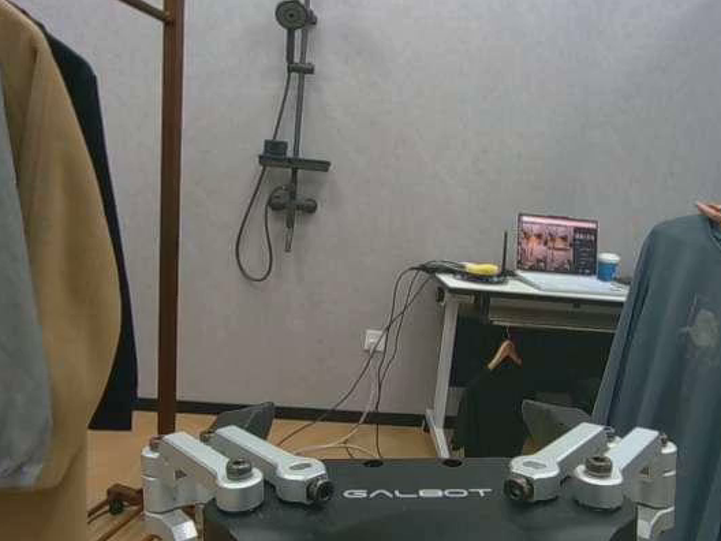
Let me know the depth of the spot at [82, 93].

~86 centimetres.

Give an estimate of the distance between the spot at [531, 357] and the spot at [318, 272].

~96 centimetres.

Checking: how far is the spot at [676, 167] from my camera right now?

~233 centimetres.

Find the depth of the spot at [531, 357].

~219 centimetres.

